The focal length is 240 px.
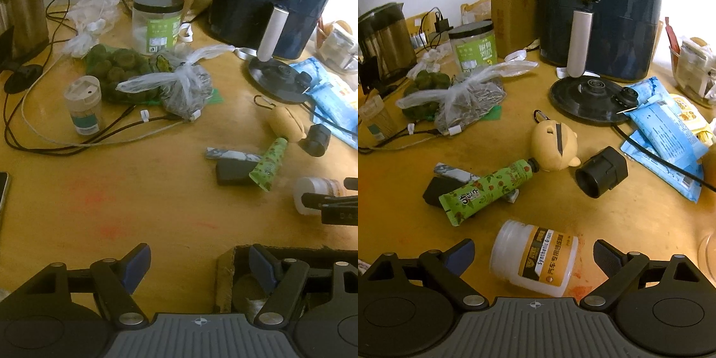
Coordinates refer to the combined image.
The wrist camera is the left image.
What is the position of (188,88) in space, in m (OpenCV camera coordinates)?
(0.013, -0.132, 0.323)

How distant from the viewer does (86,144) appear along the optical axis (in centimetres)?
28.9

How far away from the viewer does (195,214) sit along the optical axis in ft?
0.894

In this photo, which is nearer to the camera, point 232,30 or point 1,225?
point 1,225

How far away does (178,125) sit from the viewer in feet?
1.082

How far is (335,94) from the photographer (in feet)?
1.212

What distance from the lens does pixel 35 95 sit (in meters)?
0.333

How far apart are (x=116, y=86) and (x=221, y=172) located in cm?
19.1

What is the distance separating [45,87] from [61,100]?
2.42 inches

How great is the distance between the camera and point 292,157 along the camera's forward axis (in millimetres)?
332

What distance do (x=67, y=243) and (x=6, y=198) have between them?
115 mm

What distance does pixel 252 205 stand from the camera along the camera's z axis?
0.287 metres

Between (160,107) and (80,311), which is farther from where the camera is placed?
(160,107)

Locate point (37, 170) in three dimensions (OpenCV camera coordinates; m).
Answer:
(-0.190, -0.014, 0.274)

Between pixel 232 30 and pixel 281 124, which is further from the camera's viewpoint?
pixel 232 30

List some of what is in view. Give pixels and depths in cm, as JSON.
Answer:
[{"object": "cardboard container", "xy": [225, 281], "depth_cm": 18.7}]

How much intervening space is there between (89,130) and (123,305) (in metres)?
0.268

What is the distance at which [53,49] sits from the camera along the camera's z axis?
1.302 feet
